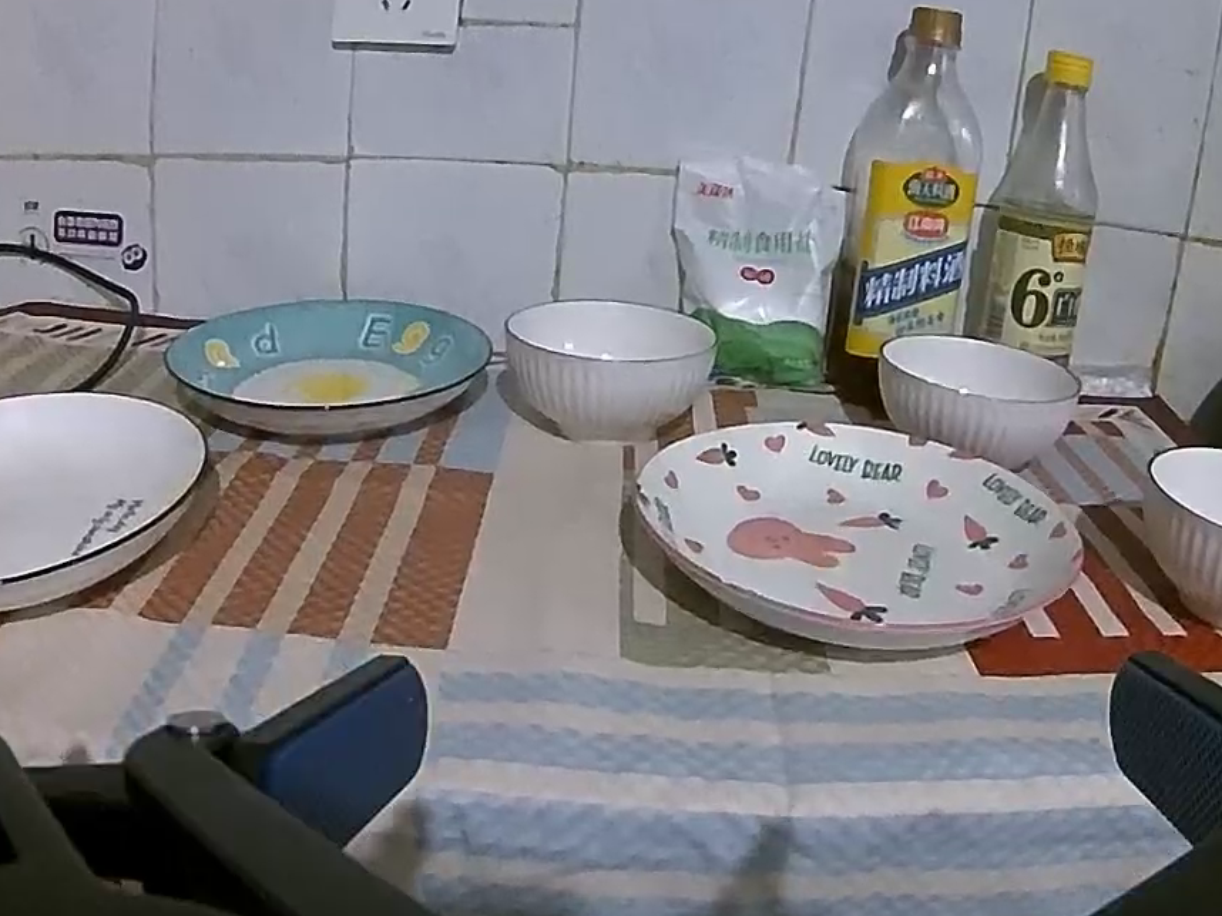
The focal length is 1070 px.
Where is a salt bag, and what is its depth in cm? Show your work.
Position in the image: (761, 279)
Endpoints: (740, 381), (760, 160)
Span in pixels = √((760 - 740)² + (381 - 160)²) = 222 px
Real span ≈ 15.0 cm
Depth = focal length × real span / span in pixels = 1070 × 15.0 / 222 = 72.3 cm
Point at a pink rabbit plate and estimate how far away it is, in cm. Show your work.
Position in the image: (856, 532)
Endpoints: (637, 487), (1067, 586)
Span in pixels = √((1067 - 637)² + (586 - 487)²) = 441 px
Real span ≈ 19.3 cm
Depth = focal length × real span / span in pixels = 1070 × 19.3 / 441 = 46.8 cm
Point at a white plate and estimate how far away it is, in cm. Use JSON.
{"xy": [9, 500], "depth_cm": 42.6}
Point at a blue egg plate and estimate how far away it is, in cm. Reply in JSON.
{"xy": [329, 365], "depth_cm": 63.8}
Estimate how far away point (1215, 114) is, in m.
0.722
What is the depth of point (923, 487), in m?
0.541
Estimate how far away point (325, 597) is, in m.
0.406
